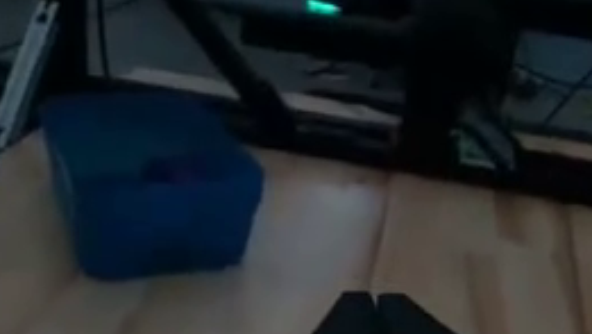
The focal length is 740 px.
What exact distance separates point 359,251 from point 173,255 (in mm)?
144

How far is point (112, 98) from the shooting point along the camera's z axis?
60.4 cm

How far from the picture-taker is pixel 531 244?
58.9 cm

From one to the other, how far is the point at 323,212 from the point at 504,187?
19.3 centimetres

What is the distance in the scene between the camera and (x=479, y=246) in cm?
57.4

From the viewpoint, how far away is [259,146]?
71.6cm

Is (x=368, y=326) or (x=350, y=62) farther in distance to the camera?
(x=350, y=62)

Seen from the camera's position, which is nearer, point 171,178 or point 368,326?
point 368,326

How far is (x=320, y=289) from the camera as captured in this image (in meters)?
0.49

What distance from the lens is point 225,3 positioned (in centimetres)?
102.1

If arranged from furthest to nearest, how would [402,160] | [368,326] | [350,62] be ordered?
[350,62], [402,160], [368,326]

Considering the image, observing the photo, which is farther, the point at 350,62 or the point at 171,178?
the point at 350,62

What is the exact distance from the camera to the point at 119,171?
60.4cm

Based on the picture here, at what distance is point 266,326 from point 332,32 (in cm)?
61.7

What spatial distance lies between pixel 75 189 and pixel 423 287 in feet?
0.79

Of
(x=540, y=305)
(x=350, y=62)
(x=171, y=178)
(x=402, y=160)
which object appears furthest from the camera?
(x=350, y=62)

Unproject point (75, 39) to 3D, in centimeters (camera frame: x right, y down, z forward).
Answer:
(-21.1, -12.2, 71.5)

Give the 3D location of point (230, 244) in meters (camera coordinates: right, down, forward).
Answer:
(-0.044, 0.053, 0.497)

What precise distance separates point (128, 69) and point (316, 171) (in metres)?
0.30

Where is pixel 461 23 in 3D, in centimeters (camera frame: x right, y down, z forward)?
(14.4, -12.4, 64.4)

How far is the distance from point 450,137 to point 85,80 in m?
0.36

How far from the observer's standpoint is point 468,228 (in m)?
0.60

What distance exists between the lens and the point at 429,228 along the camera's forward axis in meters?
0.59
